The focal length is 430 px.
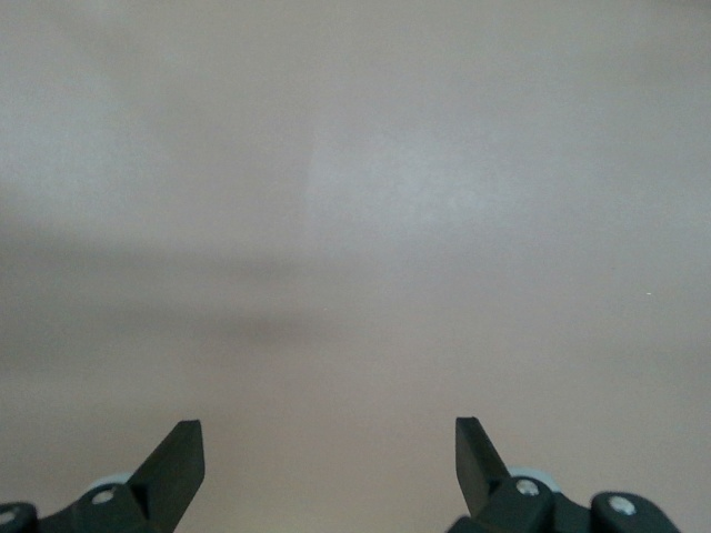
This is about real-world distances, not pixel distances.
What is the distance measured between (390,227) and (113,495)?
19.93 inches

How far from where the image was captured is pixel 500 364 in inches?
24.24

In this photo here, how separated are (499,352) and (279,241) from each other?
1.140 ft

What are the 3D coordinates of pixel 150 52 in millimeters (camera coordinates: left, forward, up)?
(268, 549, 278)

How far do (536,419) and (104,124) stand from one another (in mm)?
724

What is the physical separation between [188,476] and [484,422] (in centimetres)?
56.7

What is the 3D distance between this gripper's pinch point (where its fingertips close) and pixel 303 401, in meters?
0.47

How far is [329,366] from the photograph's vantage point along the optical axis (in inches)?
23.97

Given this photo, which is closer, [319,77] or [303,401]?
[319,77]

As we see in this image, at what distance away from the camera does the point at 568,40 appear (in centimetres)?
56.0

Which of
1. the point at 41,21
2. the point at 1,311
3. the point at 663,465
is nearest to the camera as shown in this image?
the point at 41,21

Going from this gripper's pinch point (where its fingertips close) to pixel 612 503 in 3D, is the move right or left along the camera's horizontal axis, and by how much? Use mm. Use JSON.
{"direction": "right", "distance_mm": 68}

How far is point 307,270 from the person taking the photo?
0.59 metres

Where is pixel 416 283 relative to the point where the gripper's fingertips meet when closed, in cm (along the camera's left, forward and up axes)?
(-9.1, 43.4, 3.8)

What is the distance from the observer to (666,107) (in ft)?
1.88

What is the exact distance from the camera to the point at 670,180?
58.8 centimetres

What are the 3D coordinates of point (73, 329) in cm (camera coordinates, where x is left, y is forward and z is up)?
(39.5, 59.1, -8.5)

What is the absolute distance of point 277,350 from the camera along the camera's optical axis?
603 mm

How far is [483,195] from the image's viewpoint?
0.58m

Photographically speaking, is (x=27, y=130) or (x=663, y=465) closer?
(x=27, y=130)

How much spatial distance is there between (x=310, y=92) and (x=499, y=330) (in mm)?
415

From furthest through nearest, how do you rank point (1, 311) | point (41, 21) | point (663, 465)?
point (663, 465) > point (1, 311) > point (41, 21)

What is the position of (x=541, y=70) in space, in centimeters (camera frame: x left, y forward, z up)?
(-24.3, 56.5, 26.2)

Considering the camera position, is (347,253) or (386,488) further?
(386,488)

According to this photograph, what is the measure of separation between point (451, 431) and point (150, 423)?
0.43m

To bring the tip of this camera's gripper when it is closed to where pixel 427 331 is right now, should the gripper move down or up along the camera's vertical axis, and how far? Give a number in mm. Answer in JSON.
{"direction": "down", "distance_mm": 29}

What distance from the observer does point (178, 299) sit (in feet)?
1.94
